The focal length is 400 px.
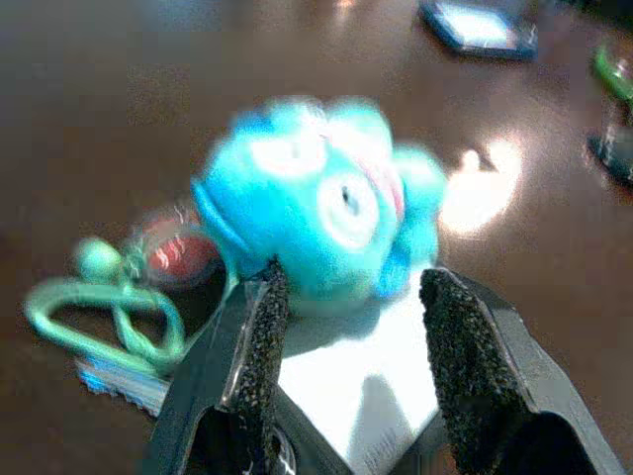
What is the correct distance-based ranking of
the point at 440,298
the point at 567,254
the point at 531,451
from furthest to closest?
the point at 567,254, the point at 440,298, the point at 531,451

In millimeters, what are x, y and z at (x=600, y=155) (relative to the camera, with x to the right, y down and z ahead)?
(203, -55, 286)

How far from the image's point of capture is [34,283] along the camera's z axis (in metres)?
0.122

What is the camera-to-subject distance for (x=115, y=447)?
0.335 ft

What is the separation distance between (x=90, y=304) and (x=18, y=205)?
48 millimetres

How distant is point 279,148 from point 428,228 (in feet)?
0.215

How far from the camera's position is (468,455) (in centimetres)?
7.6

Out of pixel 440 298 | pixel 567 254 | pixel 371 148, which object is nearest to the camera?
pixel 440 298

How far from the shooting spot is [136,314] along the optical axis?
4.89 inches

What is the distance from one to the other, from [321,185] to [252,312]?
47 millimetres

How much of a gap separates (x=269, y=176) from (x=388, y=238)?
1.71 inches

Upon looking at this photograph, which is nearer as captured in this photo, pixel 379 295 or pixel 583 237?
pixel 379 295

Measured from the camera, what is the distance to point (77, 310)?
12.1 cm

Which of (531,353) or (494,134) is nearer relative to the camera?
(531,353)

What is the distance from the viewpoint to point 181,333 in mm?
123

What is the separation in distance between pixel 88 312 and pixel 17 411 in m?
0.029

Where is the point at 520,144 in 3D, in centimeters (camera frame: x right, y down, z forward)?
(13.7, -5.8, 26.8)

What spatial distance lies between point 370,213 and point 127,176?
0.099 metres

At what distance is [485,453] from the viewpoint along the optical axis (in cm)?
7.3

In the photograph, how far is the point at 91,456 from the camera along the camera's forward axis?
100mm

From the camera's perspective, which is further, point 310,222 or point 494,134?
point 494,134

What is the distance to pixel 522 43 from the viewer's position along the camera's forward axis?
0.382 meters

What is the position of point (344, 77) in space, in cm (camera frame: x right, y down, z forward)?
(1.8, -9.9, 25.8)
